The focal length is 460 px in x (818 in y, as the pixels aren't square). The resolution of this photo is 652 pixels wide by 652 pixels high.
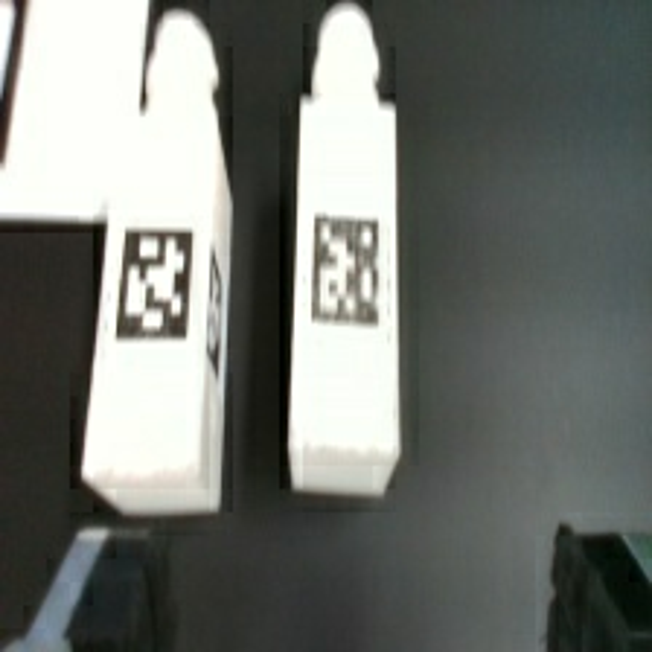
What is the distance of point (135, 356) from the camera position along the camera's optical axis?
12.4 centimetres

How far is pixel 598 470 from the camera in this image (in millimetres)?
155

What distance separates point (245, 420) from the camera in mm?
153

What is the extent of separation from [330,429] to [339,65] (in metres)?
0.076

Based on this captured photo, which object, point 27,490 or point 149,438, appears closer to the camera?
point 149,438

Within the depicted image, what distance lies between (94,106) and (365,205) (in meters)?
0.109

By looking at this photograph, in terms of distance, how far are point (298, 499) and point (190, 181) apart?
65mm

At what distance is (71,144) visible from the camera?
17.1 centimetres

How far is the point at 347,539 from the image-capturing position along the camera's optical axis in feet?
0.481

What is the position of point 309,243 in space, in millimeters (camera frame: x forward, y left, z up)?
(134, 6, 13)

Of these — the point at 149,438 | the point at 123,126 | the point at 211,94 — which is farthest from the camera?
the point at 211,94

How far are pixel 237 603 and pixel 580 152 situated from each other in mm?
159

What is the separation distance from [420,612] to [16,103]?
17.8cm

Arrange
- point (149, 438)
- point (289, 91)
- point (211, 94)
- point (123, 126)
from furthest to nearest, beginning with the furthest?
point (289, 91) → point (211, 94) → point (123, 126) → point (149, 438)

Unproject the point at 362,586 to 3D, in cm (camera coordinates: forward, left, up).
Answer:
(14.3, -1.0, -4.7)

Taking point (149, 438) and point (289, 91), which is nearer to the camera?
point (149, 438)

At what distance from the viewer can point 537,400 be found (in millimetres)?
160

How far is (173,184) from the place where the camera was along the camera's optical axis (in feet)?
0.449

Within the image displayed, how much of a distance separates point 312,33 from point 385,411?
0.106 m

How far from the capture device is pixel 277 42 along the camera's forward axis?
186 millimetres

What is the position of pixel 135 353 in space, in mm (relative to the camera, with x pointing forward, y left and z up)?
(124, 53, -5)

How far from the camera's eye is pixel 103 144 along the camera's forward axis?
0.172m
